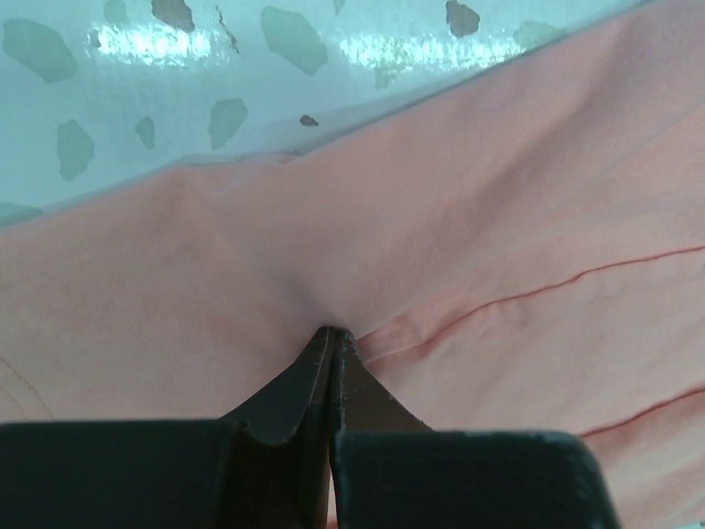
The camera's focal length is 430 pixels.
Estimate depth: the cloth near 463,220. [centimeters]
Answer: 14.2 centimeters
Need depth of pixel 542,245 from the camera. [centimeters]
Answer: 15.2 centimeters
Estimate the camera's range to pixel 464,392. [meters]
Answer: 0.171 meters
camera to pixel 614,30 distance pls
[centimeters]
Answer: 12.7 centimeters
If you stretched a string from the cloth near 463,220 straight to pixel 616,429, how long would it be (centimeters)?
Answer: 12.9 centimeters
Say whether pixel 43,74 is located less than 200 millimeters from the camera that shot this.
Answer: yes
